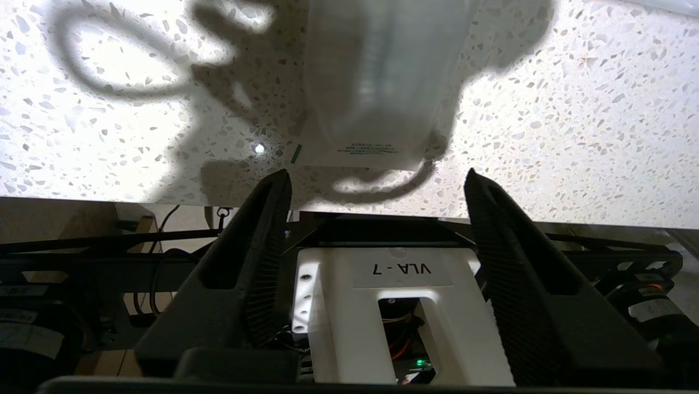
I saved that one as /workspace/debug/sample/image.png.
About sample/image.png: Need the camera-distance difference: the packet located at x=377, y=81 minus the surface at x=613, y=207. approx. -8.9 centimeters
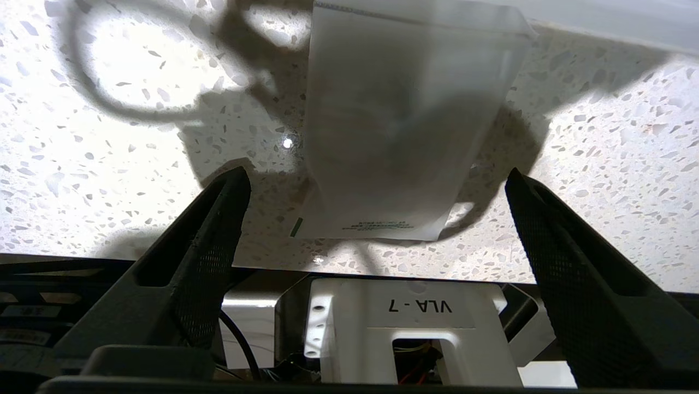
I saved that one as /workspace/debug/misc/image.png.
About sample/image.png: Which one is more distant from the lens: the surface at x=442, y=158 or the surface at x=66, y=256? the surface at x=66, y=256
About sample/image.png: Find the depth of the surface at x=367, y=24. approx. 13.7 centimeters
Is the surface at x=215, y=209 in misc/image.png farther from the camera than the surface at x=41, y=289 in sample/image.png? nope
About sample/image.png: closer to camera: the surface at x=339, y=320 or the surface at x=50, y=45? the surface at x=50, y=45
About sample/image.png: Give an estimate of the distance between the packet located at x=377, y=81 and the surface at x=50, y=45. approx. 12.4 centimeters
